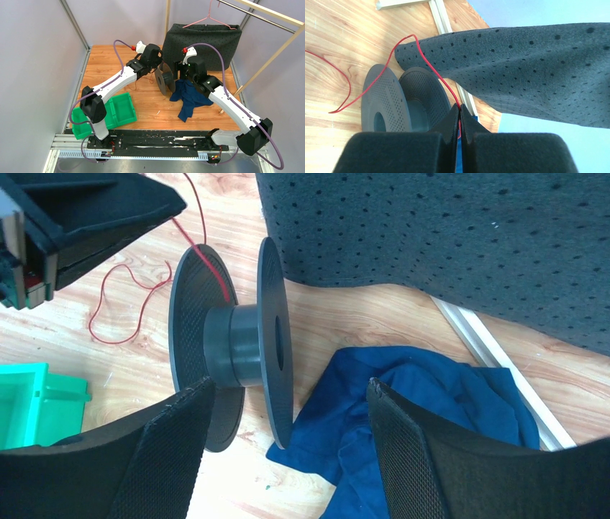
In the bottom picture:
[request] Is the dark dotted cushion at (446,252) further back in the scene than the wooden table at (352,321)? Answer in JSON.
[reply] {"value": false}
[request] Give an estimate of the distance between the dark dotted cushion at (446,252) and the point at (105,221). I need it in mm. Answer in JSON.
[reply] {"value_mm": 232}
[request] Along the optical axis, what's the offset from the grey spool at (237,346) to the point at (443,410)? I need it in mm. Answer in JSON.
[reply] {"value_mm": 50}
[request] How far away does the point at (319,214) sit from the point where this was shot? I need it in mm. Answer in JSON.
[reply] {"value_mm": 268}
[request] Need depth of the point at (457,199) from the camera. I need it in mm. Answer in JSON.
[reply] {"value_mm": 185}
